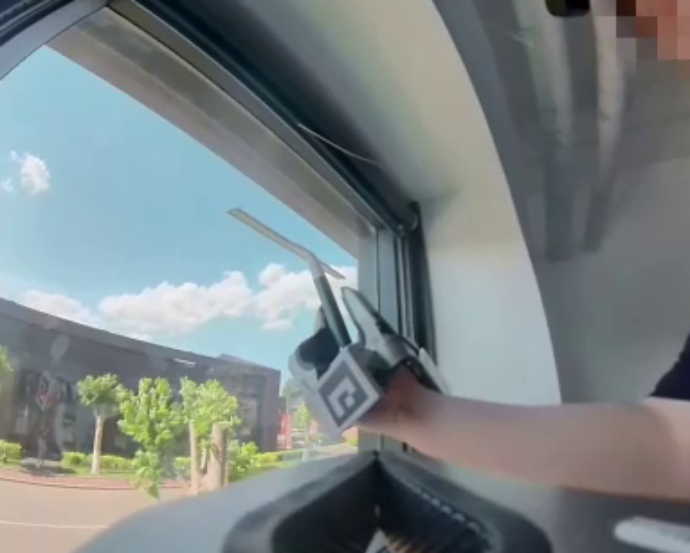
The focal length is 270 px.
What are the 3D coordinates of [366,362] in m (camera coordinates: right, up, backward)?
(0.019, -0.075, -0.228)

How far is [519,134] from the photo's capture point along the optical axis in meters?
0.719

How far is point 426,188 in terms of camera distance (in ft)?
2.333

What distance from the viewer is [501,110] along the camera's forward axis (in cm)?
66.7

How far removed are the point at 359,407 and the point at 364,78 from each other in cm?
55.8

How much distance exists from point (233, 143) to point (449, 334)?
0.587m

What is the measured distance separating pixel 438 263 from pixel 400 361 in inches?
17.31

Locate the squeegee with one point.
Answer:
[292, 245]

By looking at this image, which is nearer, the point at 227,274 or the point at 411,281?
the point at 227,274

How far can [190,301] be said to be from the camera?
0.393 meters

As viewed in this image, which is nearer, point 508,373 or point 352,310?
point 352,310

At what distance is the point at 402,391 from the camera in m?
0.238

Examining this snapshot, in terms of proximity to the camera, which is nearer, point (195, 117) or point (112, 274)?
point (112, 274)

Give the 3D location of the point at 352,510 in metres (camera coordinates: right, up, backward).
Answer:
(0.001, -0.081, -0.073)

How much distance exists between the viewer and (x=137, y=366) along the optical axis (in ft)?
1.005

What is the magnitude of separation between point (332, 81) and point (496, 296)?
0.540 m

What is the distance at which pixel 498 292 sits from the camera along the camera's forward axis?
52.4 cm

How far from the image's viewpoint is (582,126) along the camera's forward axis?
0.638m
